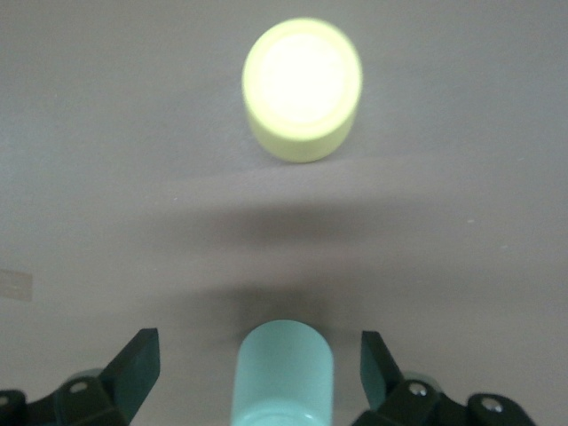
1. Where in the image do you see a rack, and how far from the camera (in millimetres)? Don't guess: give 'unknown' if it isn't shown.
unknown
